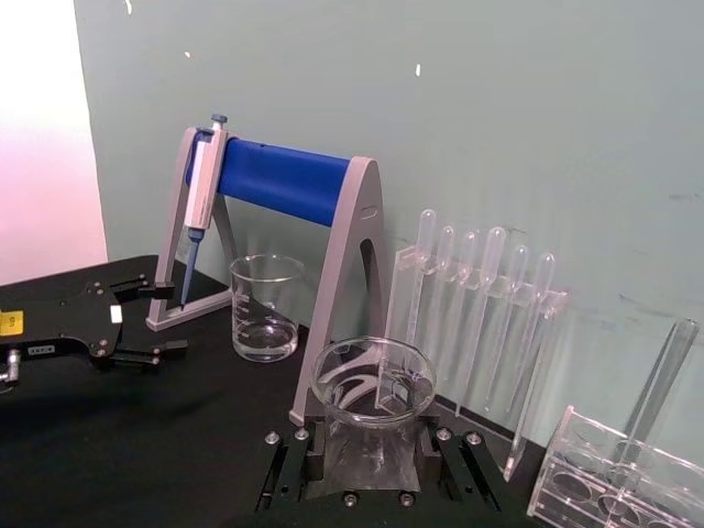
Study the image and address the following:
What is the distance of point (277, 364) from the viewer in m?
0.544

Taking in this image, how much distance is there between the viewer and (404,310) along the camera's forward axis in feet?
1.520

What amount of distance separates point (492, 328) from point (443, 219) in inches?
4.92

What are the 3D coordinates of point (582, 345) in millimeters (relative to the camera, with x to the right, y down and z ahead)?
(218, 76, 402)

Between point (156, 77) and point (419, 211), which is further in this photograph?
point (156, 77)

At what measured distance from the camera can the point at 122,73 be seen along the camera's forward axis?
0.807m

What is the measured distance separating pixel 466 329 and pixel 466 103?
0.232 meters

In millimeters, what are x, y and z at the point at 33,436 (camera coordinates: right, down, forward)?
(-298, 162, 405)

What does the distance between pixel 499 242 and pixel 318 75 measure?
1.010 ft

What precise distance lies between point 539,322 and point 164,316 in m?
0.480

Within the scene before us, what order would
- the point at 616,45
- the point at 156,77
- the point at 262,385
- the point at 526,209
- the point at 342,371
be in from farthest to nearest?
the point at 156,77 > the point at 262,385 > the point at 526,209 > the point at 616,45 > the point at 342,371

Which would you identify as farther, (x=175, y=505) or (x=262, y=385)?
(x=262, y=385)

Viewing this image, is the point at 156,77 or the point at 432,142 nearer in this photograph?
the point at 432,142

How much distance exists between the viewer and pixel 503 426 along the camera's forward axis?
470 mm

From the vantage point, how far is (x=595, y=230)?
37.2 cm

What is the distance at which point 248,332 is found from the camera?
0.537 m

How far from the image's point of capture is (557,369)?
16.67 inches

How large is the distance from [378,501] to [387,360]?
0.220ft

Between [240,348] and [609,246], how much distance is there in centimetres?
42.0

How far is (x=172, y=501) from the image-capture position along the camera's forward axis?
355mm

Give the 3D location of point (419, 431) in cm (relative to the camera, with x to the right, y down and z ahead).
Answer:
(2.3, 5.6, 14.3)

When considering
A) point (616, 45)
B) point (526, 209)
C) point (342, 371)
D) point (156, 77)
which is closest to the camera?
point (342, 371)

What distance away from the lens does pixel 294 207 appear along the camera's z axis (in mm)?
455
